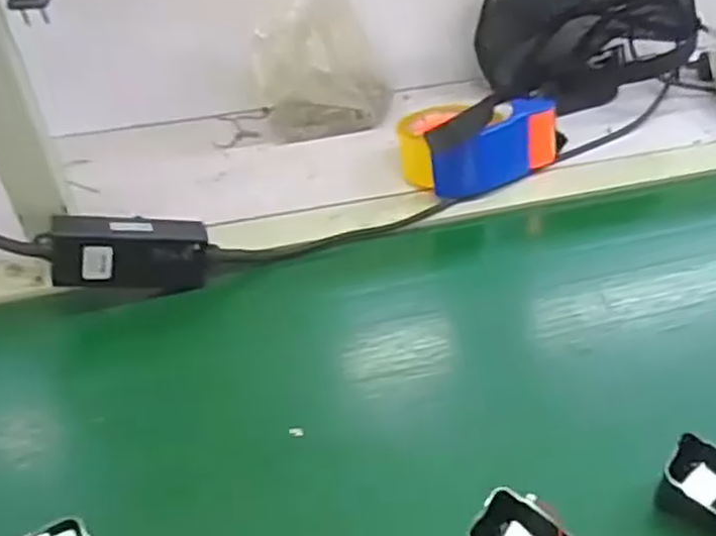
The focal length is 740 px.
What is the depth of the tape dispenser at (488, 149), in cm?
76.3
